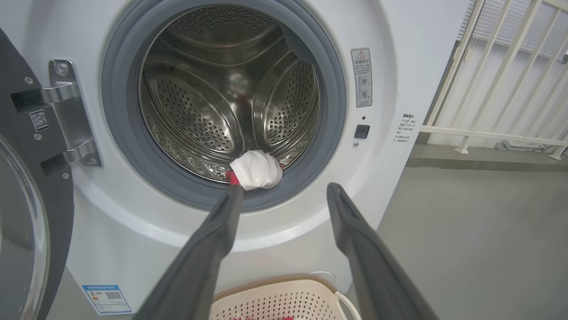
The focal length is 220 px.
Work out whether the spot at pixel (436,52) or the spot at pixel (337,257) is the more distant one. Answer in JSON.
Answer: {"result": "spot at pixel (337,257)"}
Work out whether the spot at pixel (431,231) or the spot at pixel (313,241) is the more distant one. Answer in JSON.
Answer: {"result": "spot at pixel (431,231)"}
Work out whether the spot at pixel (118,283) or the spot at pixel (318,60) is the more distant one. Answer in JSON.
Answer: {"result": "spot at pixel (118,283)"}
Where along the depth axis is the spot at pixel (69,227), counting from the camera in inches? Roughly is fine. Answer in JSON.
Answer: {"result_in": 10}
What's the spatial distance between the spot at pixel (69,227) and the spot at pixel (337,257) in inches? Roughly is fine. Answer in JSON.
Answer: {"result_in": 18}
